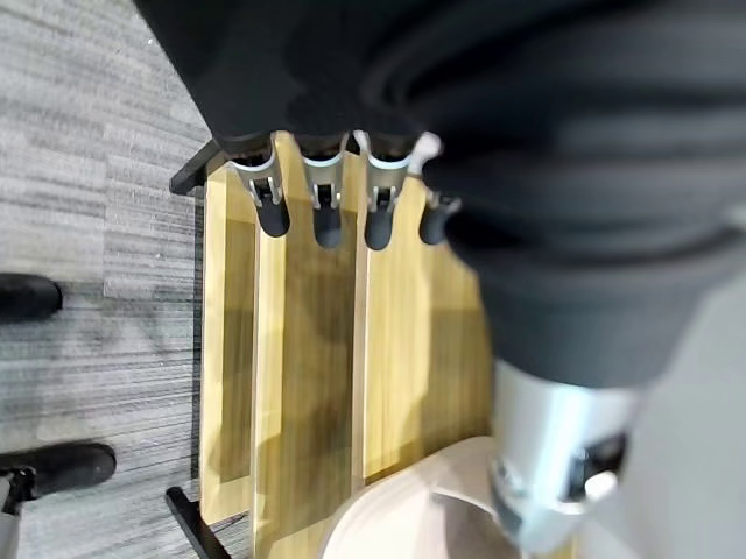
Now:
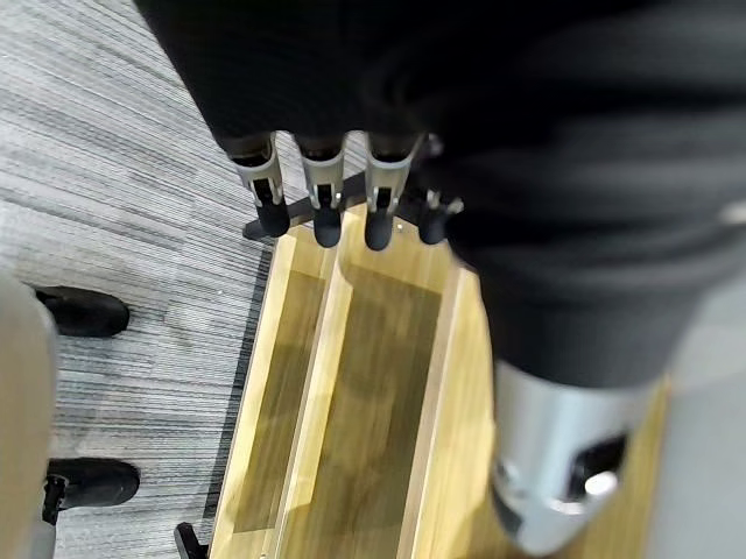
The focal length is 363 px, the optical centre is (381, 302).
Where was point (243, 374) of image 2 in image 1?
[199, 336]
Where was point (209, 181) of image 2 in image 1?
[120, 136]
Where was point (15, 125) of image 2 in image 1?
out of view
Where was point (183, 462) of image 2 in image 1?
[158, 431]
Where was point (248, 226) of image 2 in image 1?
[174, 180]
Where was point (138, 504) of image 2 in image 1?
[120, 479]
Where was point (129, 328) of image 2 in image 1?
[66, 307]
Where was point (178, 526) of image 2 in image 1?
[168, 492]
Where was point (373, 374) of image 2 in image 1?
[325, 306]
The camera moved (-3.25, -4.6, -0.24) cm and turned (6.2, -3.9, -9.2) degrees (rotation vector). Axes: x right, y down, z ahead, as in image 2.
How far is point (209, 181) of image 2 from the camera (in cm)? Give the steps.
In image 1: (120, 136)
Lens distortion: small
Corrected for the turn = (120, 136) rotated by (-6.2, 3.9, 9.2) degrees = (190, 153)
Parallax in y = 153 - 181 = -28 px
Pixels from centre = 153 - 302 = -149 px
Depth = (focal length * move down - pixels from centre * move ahead) / parallax = (363 * (-4.6) - (-149) * (-0.24)) / (-28) = (-1669.8 - 35.76) / (-28) = -1705.56 / (-28) = 60.9 cm
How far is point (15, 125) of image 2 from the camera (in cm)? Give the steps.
In image 1: out of view, so can't triangulate
Depth by eye: about 46.2 cm
